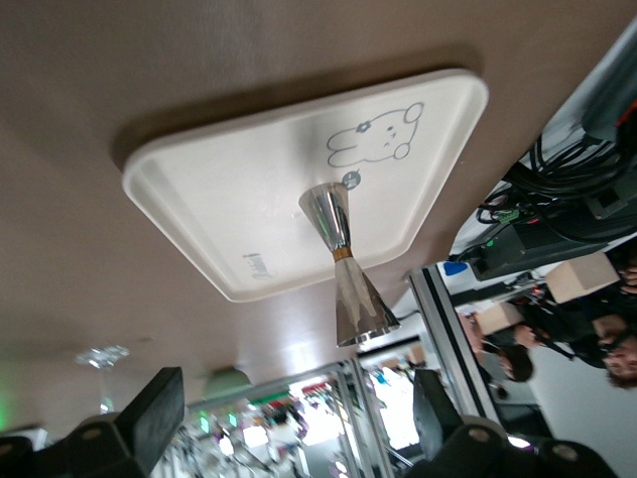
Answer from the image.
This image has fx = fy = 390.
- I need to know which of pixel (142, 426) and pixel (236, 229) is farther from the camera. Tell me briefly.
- Of pixel (142, 426) and pixel (236, 229), the camera is farther from pixel (236, 229).
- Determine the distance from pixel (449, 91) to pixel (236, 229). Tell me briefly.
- The distance of pixel (449, 91) from pixel (236, 229) is about 18.9 cm.
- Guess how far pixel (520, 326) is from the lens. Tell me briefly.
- From the lens, pixel (520, 326) is about 157.2 cm away.
